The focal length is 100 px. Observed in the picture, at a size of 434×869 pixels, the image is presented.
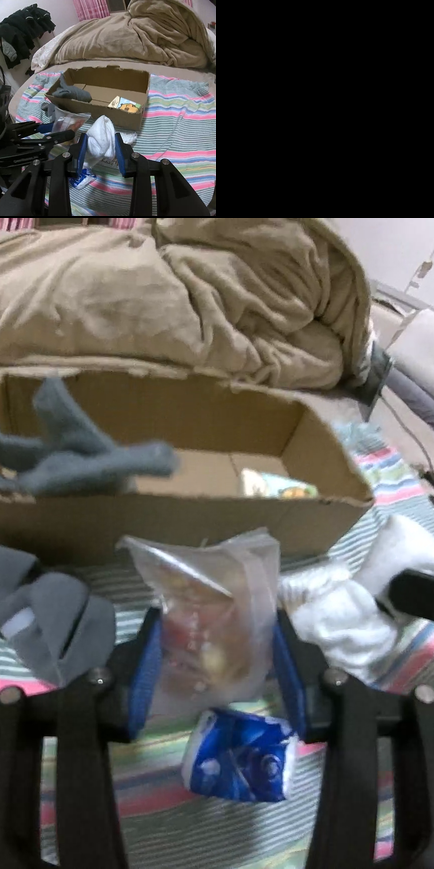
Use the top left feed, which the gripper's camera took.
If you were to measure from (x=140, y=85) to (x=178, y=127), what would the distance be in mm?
138

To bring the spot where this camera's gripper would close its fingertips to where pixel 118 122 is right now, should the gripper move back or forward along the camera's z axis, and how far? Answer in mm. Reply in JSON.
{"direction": "forward", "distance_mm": 71}

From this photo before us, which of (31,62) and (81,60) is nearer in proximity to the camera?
(81,60)

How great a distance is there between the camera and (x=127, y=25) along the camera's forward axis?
15.13 inches

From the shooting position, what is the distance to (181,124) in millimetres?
189

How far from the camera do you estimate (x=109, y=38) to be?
1.355 feet

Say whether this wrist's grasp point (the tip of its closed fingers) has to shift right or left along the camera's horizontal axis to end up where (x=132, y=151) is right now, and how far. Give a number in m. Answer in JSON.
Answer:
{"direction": "right", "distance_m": 0.031}

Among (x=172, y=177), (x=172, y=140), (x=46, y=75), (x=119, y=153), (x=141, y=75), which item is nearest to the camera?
(x=172, y=177)

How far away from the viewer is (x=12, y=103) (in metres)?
0.449

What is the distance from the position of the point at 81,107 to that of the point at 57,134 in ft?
0.266

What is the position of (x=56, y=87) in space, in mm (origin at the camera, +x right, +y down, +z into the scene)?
(-154, -63, 276)

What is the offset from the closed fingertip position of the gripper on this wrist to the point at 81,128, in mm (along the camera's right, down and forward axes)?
(-55, 12, 105)

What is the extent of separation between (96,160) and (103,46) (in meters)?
0.491

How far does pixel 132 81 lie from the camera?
247 millimetres

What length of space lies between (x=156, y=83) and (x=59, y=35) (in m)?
0.789

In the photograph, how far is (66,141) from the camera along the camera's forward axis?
162 mm

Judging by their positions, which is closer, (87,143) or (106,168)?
(87,143)

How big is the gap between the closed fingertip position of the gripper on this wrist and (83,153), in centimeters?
4.2

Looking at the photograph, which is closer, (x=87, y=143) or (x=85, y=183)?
(x=87, y=143)

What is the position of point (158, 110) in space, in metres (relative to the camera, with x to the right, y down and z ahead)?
(0.115, 0.006, 0.213)

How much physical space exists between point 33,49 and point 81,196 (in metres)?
1.990

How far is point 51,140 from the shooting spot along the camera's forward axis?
0.407 feet

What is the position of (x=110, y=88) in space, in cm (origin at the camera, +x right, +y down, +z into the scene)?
(0.9, -5.7, 29.5)

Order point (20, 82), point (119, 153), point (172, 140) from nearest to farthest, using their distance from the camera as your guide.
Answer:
point (119, 153), point (172, 140), point (20, 82)

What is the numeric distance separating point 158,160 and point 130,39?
0.469 meters

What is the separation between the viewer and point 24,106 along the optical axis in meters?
0.337

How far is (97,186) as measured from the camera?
16.4 centimetres
